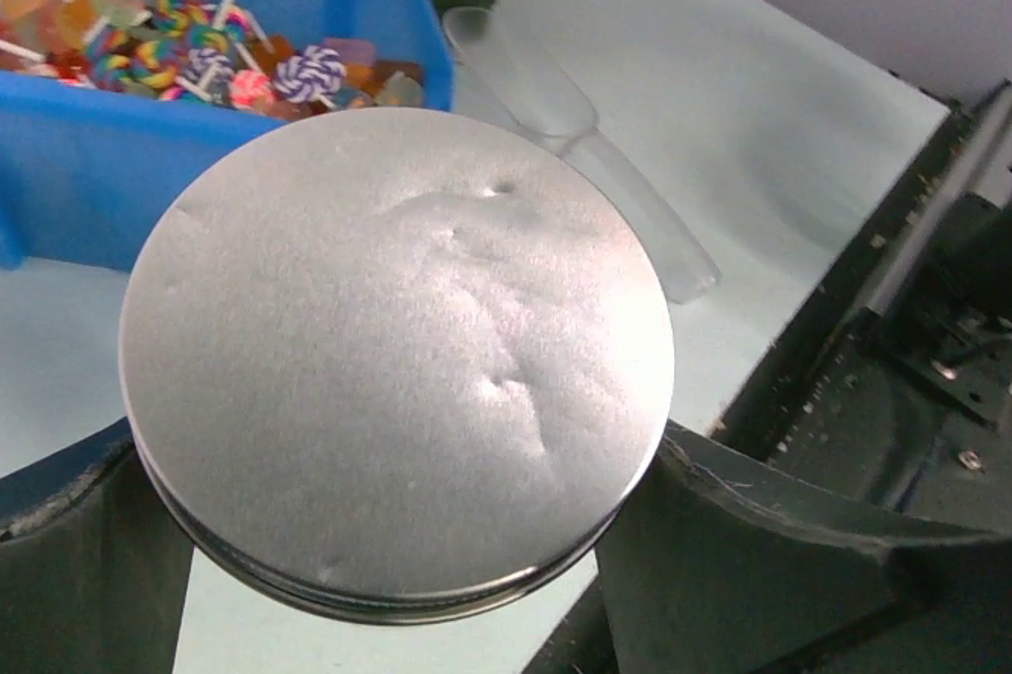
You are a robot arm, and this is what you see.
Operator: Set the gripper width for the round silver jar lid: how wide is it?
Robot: 0.077 m
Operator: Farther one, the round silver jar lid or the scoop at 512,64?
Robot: the scoop
